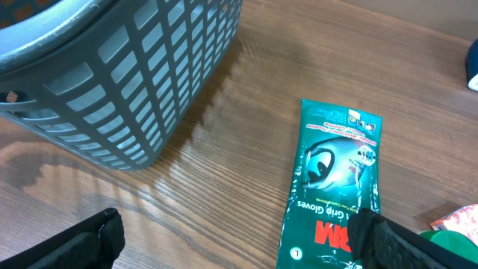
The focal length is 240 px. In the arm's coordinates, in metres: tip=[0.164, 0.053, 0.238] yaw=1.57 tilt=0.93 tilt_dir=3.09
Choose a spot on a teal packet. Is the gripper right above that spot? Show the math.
Teal packet: pixel (334, 186)
Spot straight below the gripper: (226, 248)
Gap right in the image ≈ 0.155 m
Gap up in the image ≈ 0.082 m
Image right, in the arm's axes = (cos(yaw), sin(yaw)) = (cos(1.57), sin(1.57)) = (0.001, 1.000)
Image up, in the arm's axes = (-sin(yaw), cos(yaw)) = (-1.000, 0.001)
Move = gap right × image right + gap up × image up = 0.155 × (0.001, 1.000) + 0.082 × (-1.000, 0.001) = (-0.082, 0.155) m
New position = tip + move = (0.164, 0.053) + (-0.082, 0.155) = (0.082, 0.208) m
Length of the move = √((-0.082)² + 0.155²) = 0.175 m
Lined up (within 0.02 m)? 0.175 ≥ 0.02, so no
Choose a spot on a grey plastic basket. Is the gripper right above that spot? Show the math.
Grey plastic basket: pixel (100, 93)
Spot straight below the gripper: (226, 248)
Gap right in the image ≈ -0.096 m
Gap up in the image ≈ 0.090 m
Image right, in the arm's axes = (cos(yaw), sin(yaw)) = (cos(1.57), sin(1.57)) = (0.001, 1.000)
Image up, in the arm's axes = (-sin(yaw), cos(yaw)) = (-1.000, 0.001)
Move = gap right × image right + gap up × image up = -0.096 × (0.001, 1.000) + 0.090 × (-1.000, 0.001) = (-0.090, -0.096) m
New position = tip + move = (0.164, 0.053) + (-0.090, -0.096) = (0.074, -0.043) m
Length of the move = √((-0.090)² + (-0.096)²) = 0.132 m
Lined up (within 0.02 m)? 0.132 ≥ 0.02, so no
